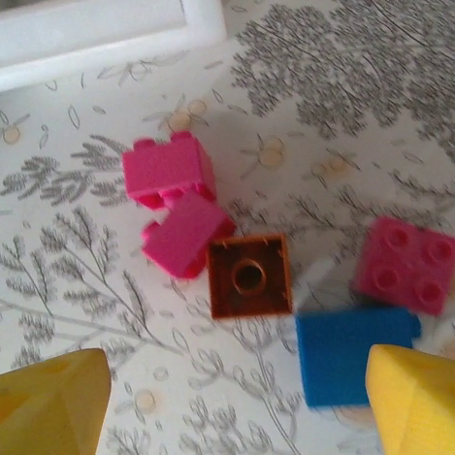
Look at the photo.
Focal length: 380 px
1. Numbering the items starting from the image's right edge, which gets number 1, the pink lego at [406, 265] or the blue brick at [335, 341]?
the pink lego
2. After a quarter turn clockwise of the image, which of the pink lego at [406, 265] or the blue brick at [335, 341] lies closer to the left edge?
the blue brick
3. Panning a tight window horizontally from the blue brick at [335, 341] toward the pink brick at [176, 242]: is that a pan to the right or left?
left
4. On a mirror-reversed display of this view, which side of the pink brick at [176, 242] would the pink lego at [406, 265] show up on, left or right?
left
